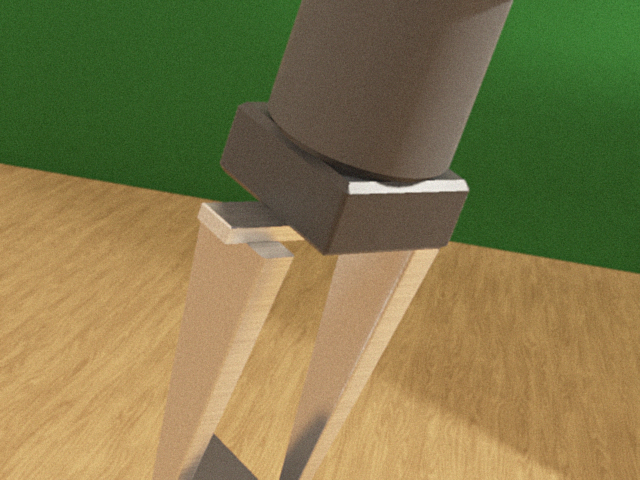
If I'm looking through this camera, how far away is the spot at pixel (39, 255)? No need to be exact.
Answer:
2.7 m.
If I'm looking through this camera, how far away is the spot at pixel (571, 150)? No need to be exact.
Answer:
3.3 m.
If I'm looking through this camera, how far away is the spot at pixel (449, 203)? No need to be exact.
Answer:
0.5 m.
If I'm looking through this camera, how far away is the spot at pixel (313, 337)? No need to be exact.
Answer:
2.5 m.
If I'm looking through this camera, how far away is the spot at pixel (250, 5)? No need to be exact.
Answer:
3.3 m.
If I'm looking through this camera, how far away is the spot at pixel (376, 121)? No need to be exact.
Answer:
0.5 m.
